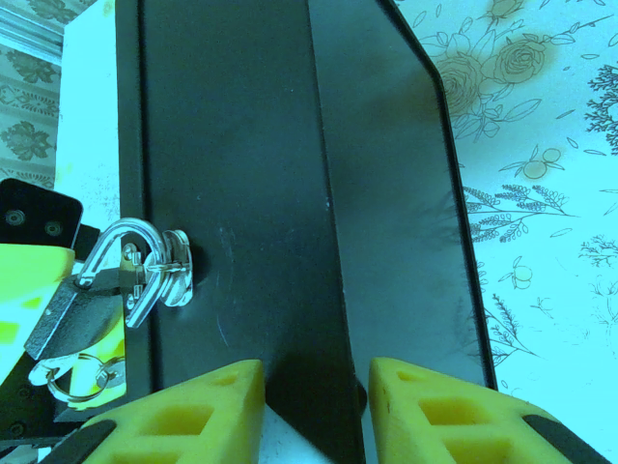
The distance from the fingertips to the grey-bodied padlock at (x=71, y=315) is 8.5 centimetres.
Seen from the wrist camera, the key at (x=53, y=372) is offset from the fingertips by 11.3 centimetres left.
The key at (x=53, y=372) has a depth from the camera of 16.2 centimetres.
